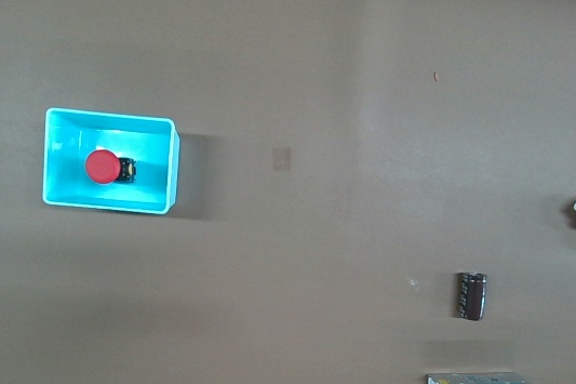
> Would the red button located at (103,164) be cut away before the middle if you cropped the photo bit by bit from its right side?
[A] no
[B] yes
[A]
> If the camera had to dodge the red button located at (103,164), which way should it dodge, right or left?
[A] left
[B] right
[B]
